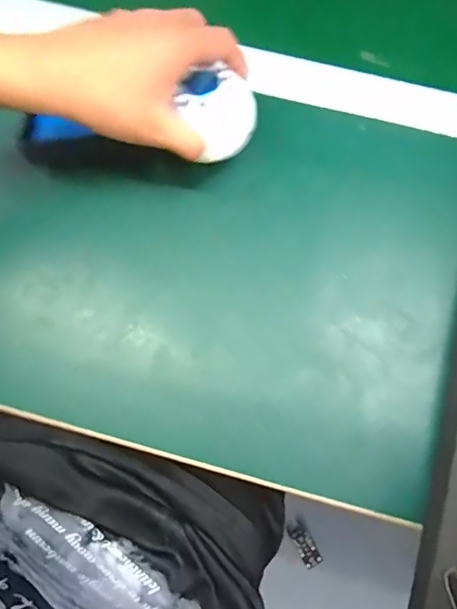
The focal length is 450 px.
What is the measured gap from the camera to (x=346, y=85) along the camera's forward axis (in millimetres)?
375

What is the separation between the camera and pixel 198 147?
11.98 inches

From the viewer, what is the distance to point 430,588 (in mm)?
289

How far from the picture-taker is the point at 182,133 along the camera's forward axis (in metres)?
0.297

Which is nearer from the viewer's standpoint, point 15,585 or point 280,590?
point 15,585

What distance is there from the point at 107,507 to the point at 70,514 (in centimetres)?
3.2

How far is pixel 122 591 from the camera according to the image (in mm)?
391

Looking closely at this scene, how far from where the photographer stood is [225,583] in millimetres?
418

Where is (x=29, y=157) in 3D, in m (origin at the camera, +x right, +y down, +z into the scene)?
(-0.152, -0.113, 0.350)

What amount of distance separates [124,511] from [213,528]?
0.091 m

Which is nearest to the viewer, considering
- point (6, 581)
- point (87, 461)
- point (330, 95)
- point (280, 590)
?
point (6, 581)

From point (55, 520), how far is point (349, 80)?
45.1cm

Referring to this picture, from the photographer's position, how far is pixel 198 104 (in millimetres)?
310

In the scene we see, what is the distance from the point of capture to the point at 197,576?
1.354ft

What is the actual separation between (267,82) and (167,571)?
429 millimetres

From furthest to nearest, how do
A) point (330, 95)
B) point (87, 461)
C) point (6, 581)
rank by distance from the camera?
1. point (87, 461)
2. point (330, 95)
3. point (6, 581)

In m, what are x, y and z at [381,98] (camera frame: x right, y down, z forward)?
(0.127, -0.170, 0.373)

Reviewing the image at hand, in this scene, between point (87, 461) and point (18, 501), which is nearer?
point (18, 501)

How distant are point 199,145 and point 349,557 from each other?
929 millimetres

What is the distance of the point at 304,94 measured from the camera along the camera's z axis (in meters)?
0.370

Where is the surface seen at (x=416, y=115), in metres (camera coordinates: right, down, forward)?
(0.154, -0.155, 0.370)

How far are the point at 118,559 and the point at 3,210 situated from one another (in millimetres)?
335

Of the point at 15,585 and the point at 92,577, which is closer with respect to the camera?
the point at 15,585
